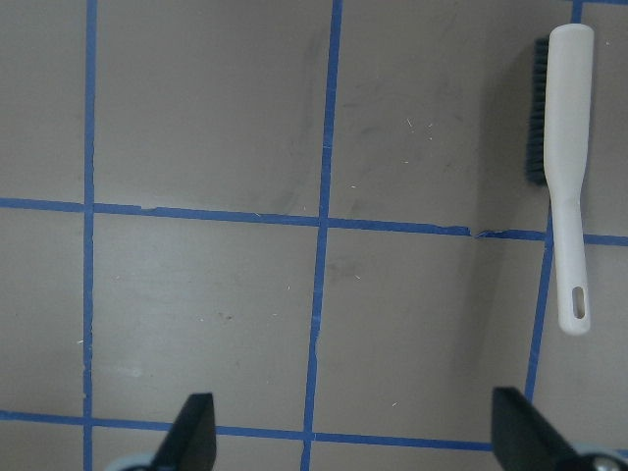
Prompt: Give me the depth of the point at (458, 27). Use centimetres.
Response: 44.5

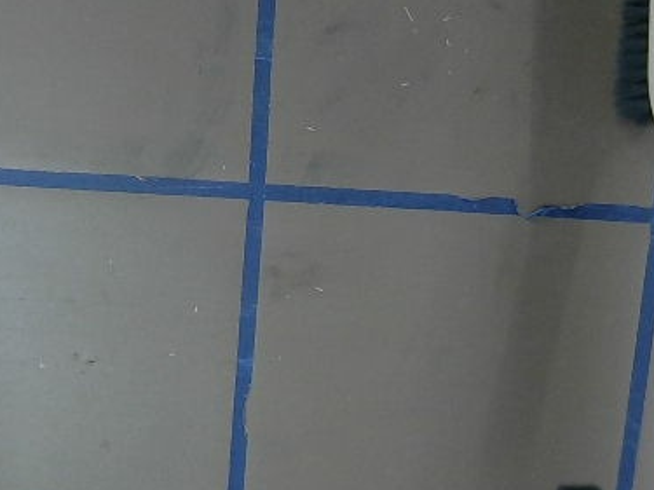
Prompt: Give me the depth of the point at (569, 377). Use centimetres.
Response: 50.5

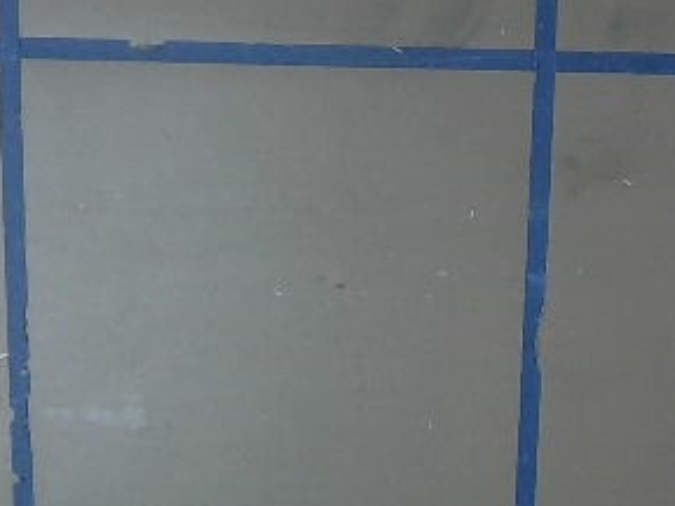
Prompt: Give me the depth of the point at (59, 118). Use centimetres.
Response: 51.4

